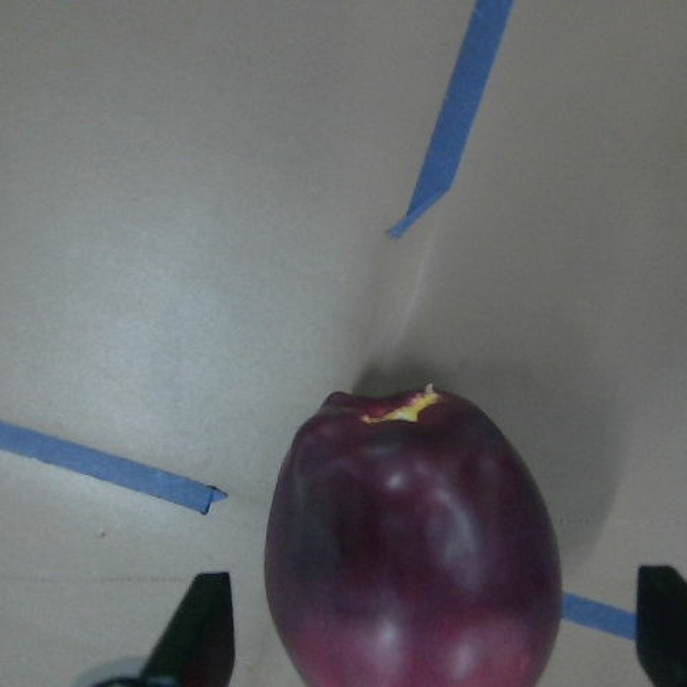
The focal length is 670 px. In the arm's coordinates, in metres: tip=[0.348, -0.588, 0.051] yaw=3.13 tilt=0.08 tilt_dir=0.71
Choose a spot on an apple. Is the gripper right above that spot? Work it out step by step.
Apple: pixel (415, 551)
Going straight down, the gripper lands at: (429, 583)
Offset right in the image ≈ -0.003 m
Offset up in the image ≈ 0.011 m
Image right, in the arm's axes = (cos(yaw), sin(yaw)) = (cos(3.13), sin(3.13)) = (-1.000, 0.012)
Image up, in the arm's axes = (-sin(yaw), cos(yaw)) = (-0.012, -1.000)
Move = offset right · image right + offset up · image up = -0.003 · (-1.000, 0.012) + 0.011 · (-0.012, -1.000) = (0.003, -0.011) m
Goal = tip + move = (0.348, -0.588) + (0.003, -0.011) = (0.351, -0.599) m
Distance to move = √(0.003² + (-0.011)²) = 0.011 m
Lined up (within 0.02 m)? 0.011 < 0.02, so yes
